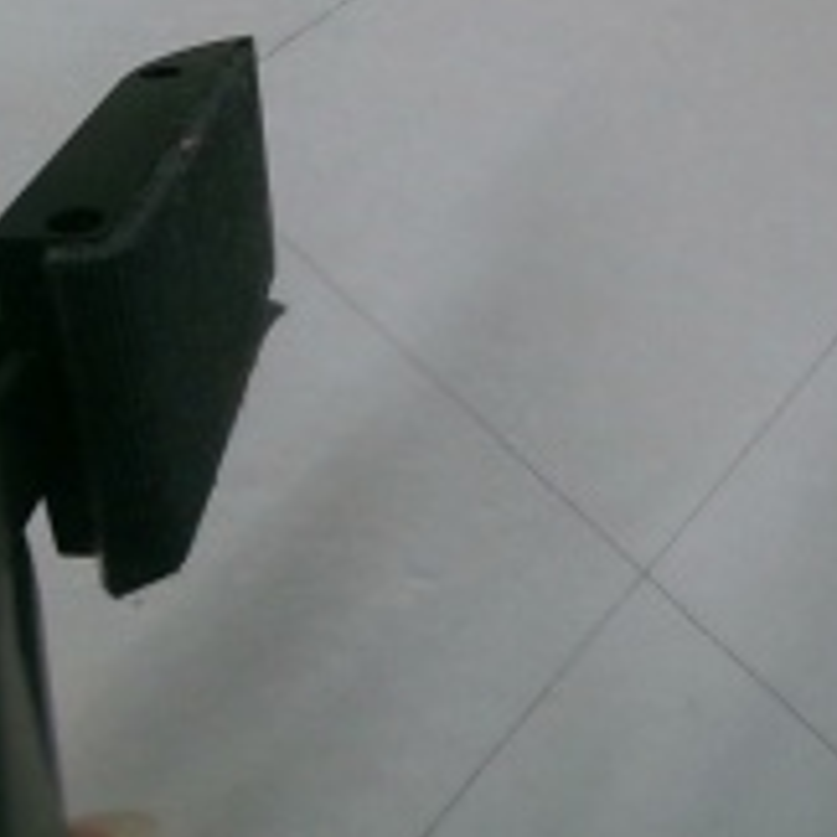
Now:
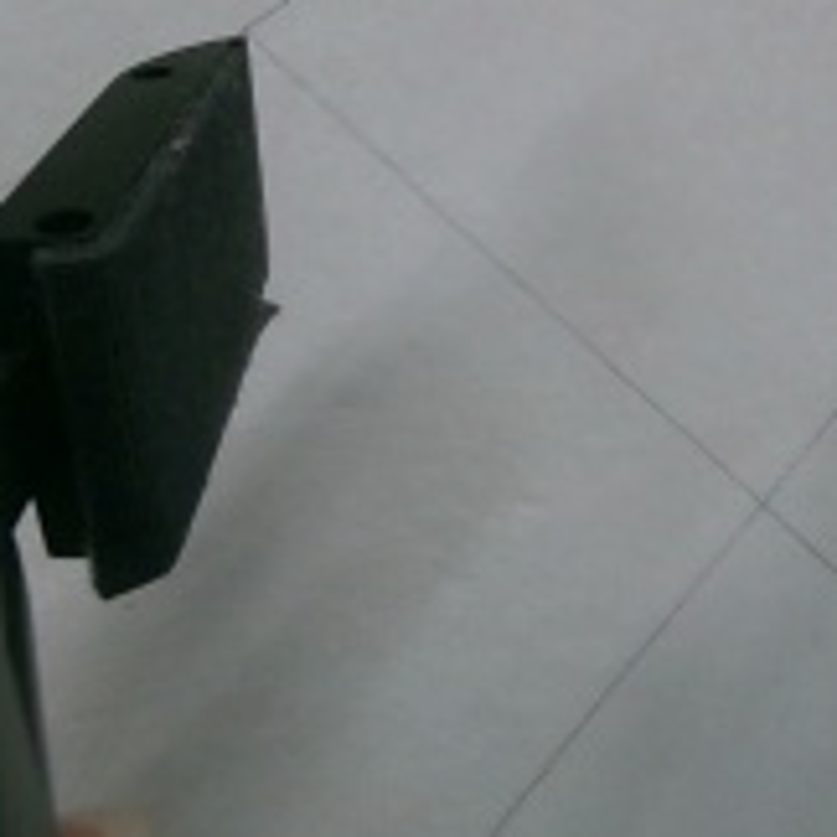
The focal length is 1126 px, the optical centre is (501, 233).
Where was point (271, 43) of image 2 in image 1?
hidden
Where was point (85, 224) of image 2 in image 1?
on the gripper
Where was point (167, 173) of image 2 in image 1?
on the gripper
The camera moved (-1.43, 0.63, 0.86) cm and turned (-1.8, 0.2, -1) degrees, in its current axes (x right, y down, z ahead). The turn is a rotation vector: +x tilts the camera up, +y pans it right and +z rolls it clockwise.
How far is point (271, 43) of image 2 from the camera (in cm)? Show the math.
Match in image 1: hidden, so can't triangulate
Depth by eye ≈ 15.5 cm
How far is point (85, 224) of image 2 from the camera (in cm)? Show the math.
Match in image 1: it moves with the camera, so can't triangulate
Depth by eye ≈ 8.0 cm
